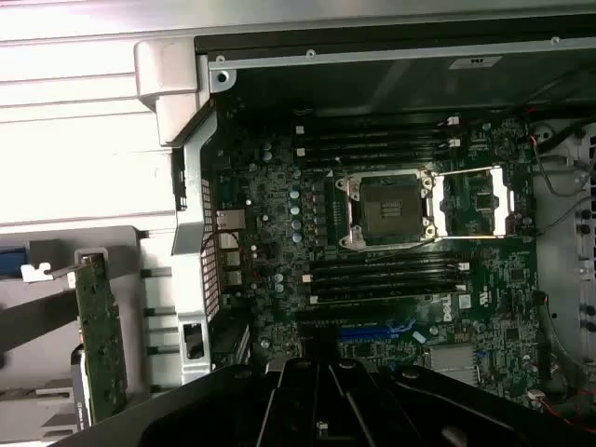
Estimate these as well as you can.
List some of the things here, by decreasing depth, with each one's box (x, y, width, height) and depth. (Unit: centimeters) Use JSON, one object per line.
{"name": "silver CPU socket", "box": [335, 166, 179, 85], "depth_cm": 35.1}
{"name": "open metal computer case", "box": [0, 2, 596, 438], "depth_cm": 35.1}
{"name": "green circuit board", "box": [204, 119, 337, 284], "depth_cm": 35.0}
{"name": "green circuit board", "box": [74, 254, 53, 169], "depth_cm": 31.1}

